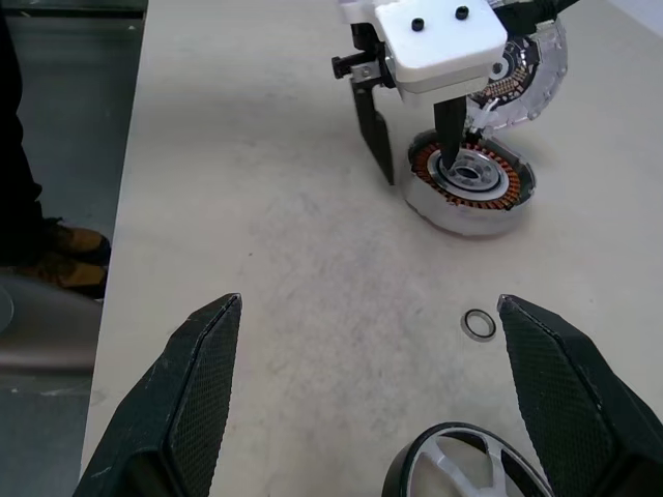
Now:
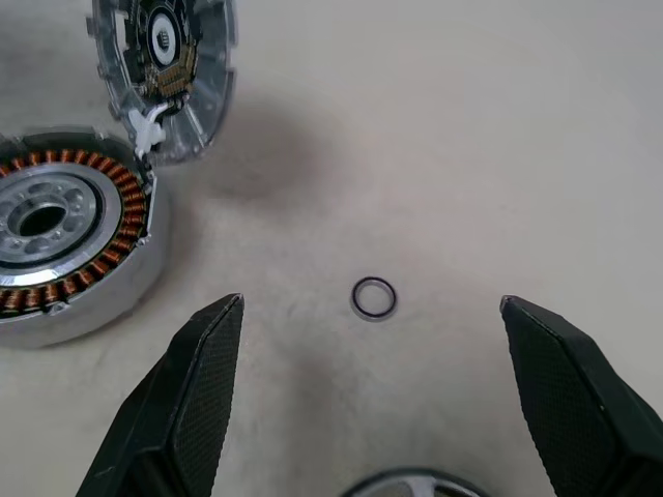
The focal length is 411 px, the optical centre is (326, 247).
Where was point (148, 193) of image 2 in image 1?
moved
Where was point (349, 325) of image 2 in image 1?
[457, 336]
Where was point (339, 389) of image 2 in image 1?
[440, 373]
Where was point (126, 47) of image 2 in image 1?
moved
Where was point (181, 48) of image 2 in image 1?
moved
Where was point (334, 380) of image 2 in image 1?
[438, 366]
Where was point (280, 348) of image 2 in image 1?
[405, 332]
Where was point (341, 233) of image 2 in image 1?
[465, 274]
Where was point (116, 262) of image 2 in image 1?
moved
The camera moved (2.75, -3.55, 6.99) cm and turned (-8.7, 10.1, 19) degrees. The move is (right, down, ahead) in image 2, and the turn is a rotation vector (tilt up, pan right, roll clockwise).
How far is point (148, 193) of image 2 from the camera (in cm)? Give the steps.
In image 1: it moved, so can't triangulate
Depth: about 16.0 cm
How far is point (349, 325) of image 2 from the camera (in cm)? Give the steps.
In image 1: (457, 336)
Lens distortion: small
Without the rotation = (457, 336) rotated by (8.7, -10.1, -19) degrees = (391, 238)
Disparity in y = 238 - 325 = -87 px
Pixels from centre = 238 - 247 = -9 px
Depth = (focal length * move down - pixels from centre * move ahead) / disparity = (411 * (-3.55) - (-9) * 6.99) / (-87) = (-1459.05 - (-62.91)) / (-87) = -1396.14 / (-87) = 16.0 cm
